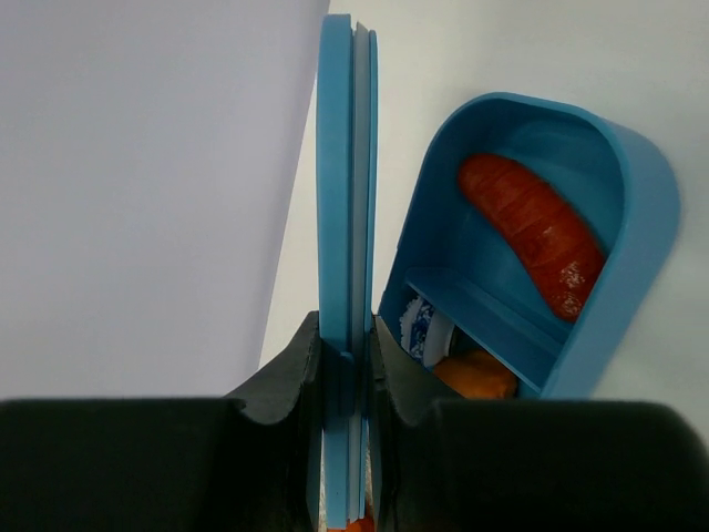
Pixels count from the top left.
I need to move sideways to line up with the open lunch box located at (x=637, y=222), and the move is 9 centimetres to the right.
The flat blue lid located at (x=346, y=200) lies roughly 6 centimetres from the fingertips.
